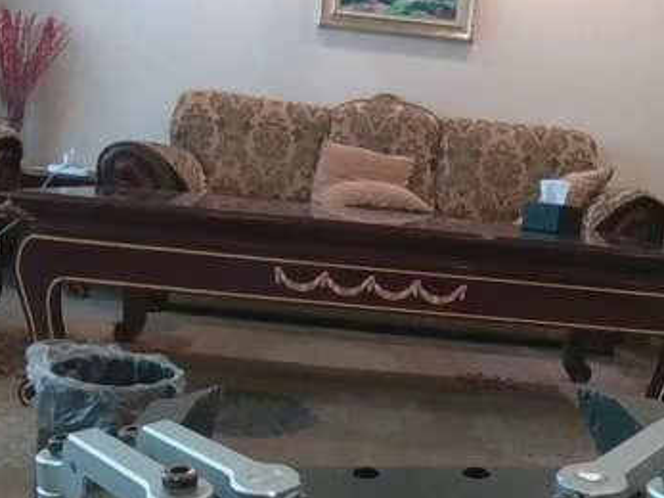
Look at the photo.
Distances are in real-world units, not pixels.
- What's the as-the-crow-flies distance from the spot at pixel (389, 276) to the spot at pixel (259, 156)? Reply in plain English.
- Measured in 3D, the distance from the spot at pixel (389, 276) to the spot at pixel (259, 156) is 1.93 metres.
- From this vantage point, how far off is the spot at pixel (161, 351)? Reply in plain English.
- Along the camera's viewing axis, the spot at pixel (161, 351) is 2.43 metres out.
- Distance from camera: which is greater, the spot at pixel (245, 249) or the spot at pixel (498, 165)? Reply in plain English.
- Seen from the camera, of the spot at pixel (245, 249) and the spot at pixel (498, 165) the further one is the spot at pixel (498, 165).
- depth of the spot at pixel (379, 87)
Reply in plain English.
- The distance from the camera to the spot at pixel (379, 87) is 3.86 metres.
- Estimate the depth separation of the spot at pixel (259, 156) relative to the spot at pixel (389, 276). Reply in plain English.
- Relative to the spot at pixel (389, 276), the spot at pixel (259, 156) is further back by 1.80 metres.
